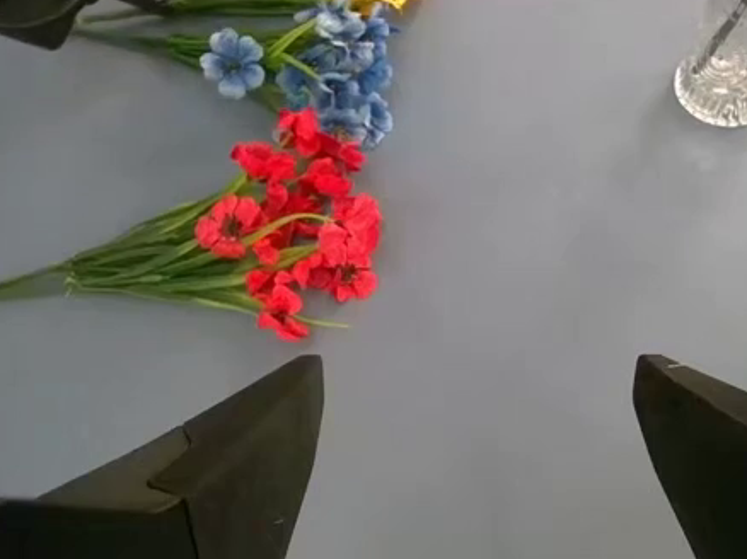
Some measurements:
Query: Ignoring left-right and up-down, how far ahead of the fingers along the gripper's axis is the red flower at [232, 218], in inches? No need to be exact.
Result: 8 inches
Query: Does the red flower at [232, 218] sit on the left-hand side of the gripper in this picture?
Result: yes
